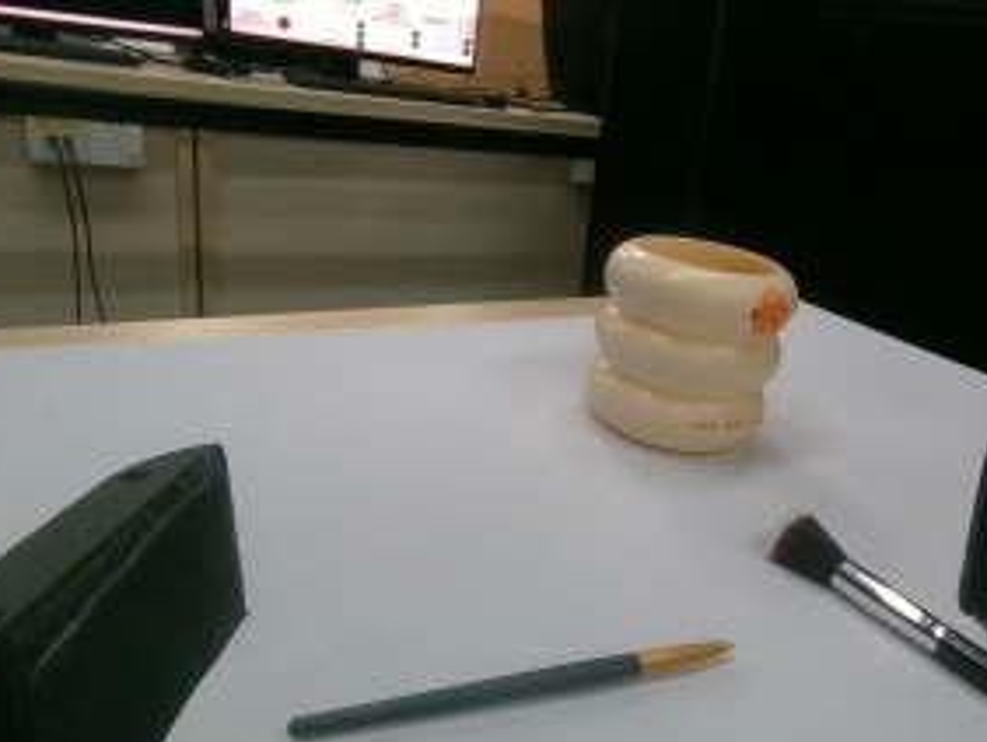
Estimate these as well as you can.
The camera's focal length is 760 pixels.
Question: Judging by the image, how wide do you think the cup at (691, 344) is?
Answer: About 96 mm.

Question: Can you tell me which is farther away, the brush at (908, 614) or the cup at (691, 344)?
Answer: The cup.

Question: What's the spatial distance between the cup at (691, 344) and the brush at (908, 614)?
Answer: About 157 mm.

